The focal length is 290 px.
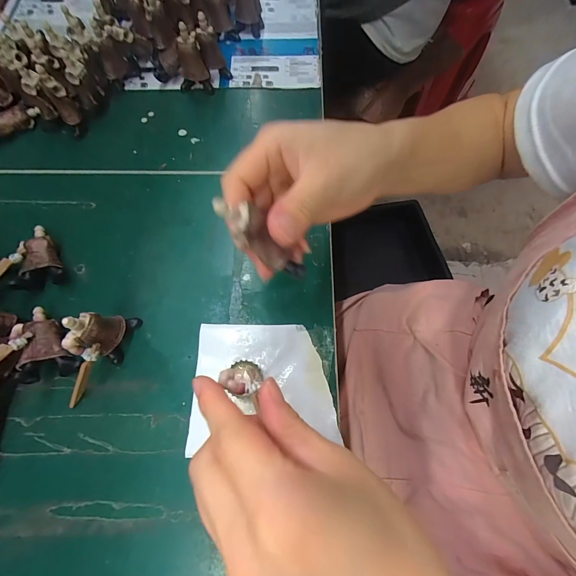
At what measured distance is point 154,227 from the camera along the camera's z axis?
280mm

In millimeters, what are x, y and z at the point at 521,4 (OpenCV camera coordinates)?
(836, -1018, 1047)

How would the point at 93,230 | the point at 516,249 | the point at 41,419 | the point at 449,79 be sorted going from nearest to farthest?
the point at 41,419 < the point at 93,230 < the point at 449,79 < the point at 516,249

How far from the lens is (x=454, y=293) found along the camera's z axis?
1.303 feet

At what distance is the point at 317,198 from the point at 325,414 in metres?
0.160

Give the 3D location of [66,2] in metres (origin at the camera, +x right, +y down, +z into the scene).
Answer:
(-0.300, -0.387, 0.396)

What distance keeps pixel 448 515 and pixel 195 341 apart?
320 millimetres

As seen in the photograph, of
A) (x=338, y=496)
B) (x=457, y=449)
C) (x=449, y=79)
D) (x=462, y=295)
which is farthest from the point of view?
(x=449, y=79)

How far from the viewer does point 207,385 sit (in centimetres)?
15.2

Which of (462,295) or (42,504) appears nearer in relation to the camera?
(42,504)

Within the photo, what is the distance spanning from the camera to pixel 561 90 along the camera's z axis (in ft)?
0.713

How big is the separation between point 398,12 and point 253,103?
40.5cm

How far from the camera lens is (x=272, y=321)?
9.81 inches

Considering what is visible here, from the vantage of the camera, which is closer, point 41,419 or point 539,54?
point 41,419

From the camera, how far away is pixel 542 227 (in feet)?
0.817

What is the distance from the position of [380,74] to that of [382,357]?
2.034 ft

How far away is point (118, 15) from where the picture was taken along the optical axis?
38.4cm

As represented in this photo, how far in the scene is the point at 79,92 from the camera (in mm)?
300

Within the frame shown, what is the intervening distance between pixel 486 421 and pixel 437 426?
3.36 inches

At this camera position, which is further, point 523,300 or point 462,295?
point 462,295

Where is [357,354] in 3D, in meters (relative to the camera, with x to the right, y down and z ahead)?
(0.095, 0.092, 0.401)

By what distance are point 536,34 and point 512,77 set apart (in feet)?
0.458

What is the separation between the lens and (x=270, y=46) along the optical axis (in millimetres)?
364
